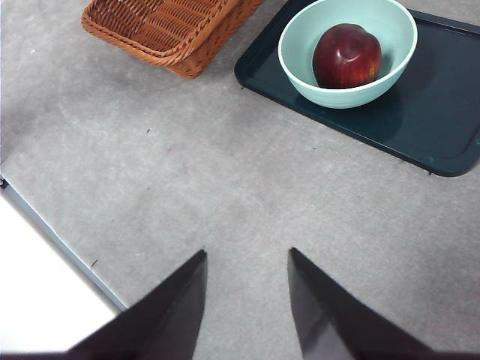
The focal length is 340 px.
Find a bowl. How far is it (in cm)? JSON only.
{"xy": [295, 52], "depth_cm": 33.9}
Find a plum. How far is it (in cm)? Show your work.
Pixel: (346, 55)
Opposite edges: (313, 56), (381, 56)
Size in the image = 381 − 313 = 68 px
True size ≈ 6.1 cm
Depth = focal length × true size ÷ size in the image = 340 × 6.1 ÷ 68 = 30.5 cm
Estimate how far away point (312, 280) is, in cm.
9.5
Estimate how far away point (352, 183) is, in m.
0.308
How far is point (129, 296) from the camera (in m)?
0.318
